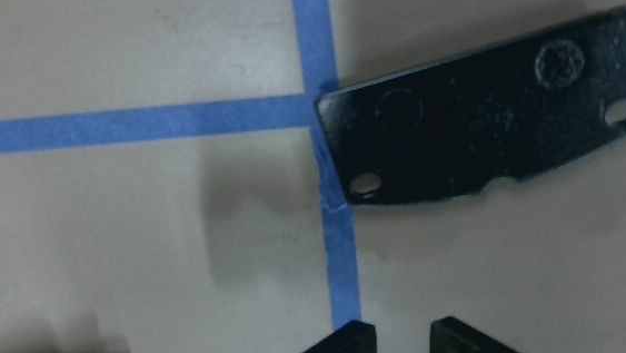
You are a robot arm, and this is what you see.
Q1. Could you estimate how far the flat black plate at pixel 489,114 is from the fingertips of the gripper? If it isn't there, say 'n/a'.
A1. 7.2 centimetres

